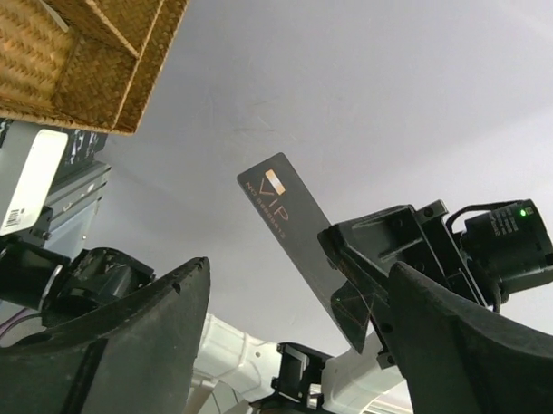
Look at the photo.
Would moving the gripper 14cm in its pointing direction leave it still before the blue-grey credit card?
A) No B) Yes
A

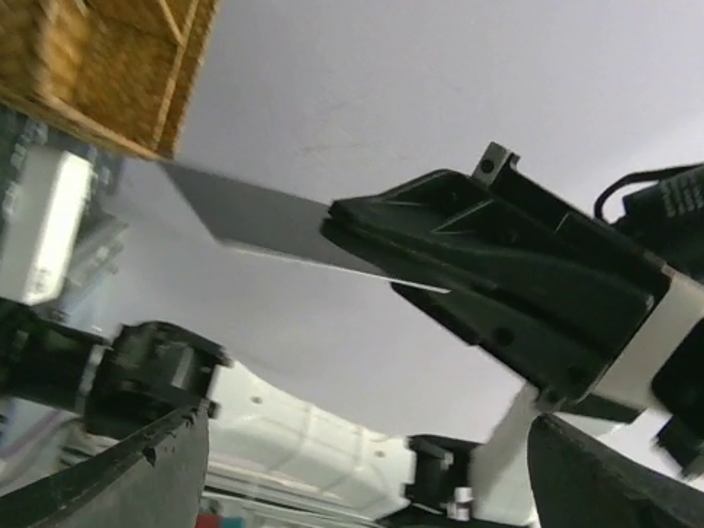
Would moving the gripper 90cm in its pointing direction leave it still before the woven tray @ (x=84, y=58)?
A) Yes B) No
B

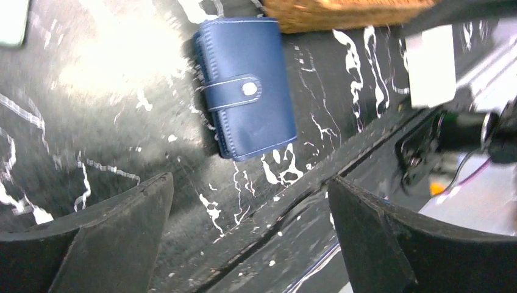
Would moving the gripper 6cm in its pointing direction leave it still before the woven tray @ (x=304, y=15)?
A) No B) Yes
B

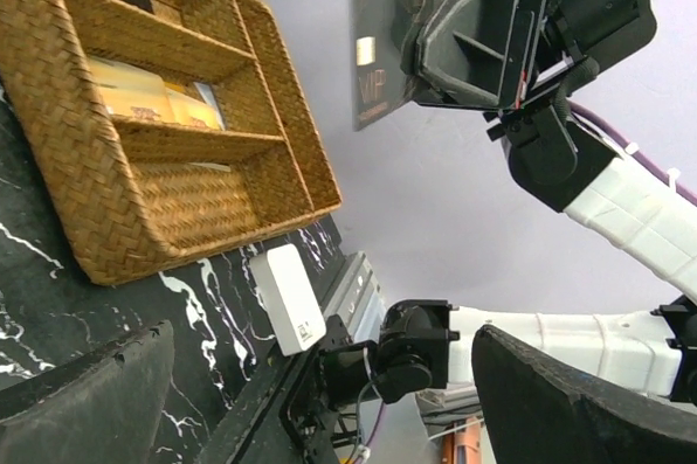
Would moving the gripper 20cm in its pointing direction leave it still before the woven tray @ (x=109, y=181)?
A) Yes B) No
B

